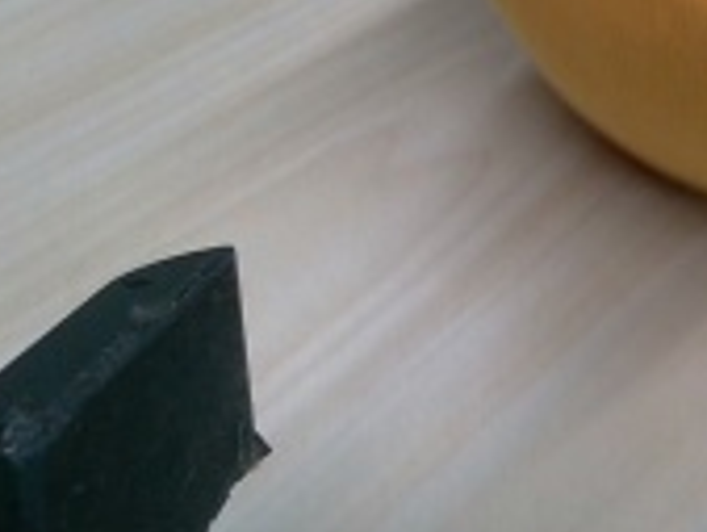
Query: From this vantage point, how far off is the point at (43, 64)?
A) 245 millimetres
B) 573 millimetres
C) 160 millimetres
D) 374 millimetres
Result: A
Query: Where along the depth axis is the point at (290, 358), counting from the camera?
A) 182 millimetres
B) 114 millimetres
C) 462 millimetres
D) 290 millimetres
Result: A
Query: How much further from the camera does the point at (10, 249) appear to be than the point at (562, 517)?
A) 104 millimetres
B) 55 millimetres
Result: B
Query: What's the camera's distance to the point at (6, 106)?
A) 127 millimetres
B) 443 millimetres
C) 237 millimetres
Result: C
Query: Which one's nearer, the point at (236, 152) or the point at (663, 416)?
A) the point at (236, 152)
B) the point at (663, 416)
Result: B
